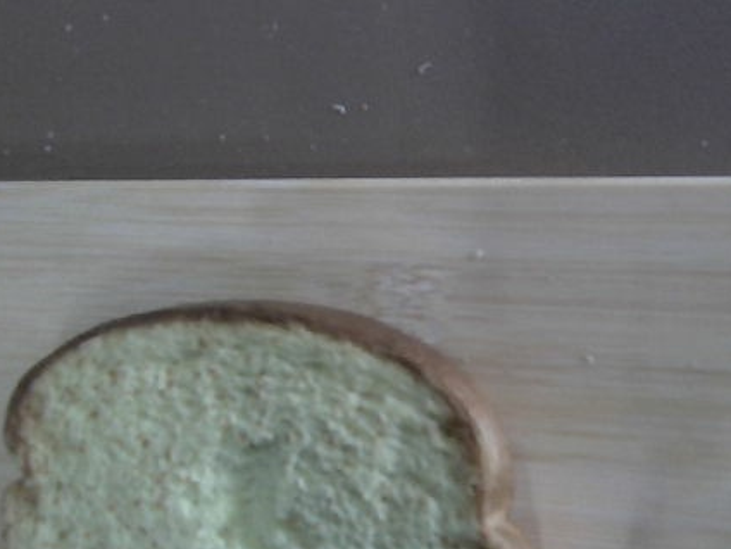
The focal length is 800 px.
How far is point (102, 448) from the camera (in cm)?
16.1
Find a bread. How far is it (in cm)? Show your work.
Location: (254, 513)
Opposite edges: (6, 503), (507, 503)
Apparent size = 507 − 6 = 501 px
Real size ≈ 10.6 cm
Depth = focal length × real size ÷ apparent size = 800 × 10.6 ÷ 501 = 16.9 cm
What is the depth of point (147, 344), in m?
0.157
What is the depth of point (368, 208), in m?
0.162
